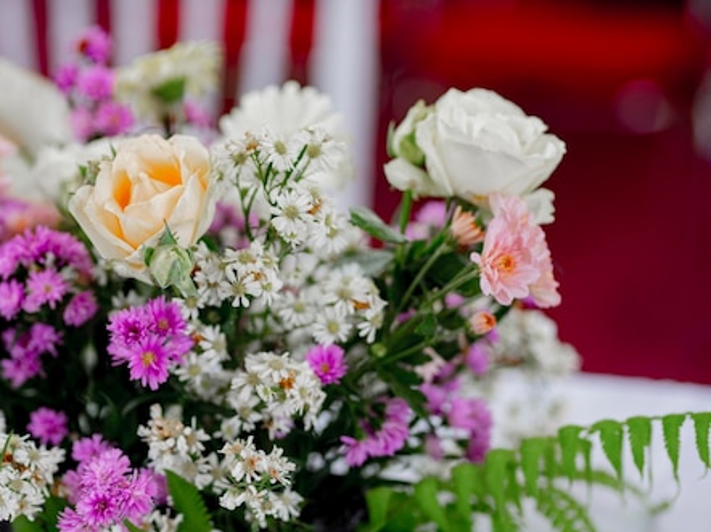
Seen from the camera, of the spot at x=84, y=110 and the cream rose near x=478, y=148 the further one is the spot at x=84, y=110.
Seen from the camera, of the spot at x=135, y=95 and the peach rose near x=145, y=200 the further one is the spot at x=135, y=95.
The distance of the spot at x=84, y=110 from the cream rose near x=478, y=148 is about 9.2 inches.
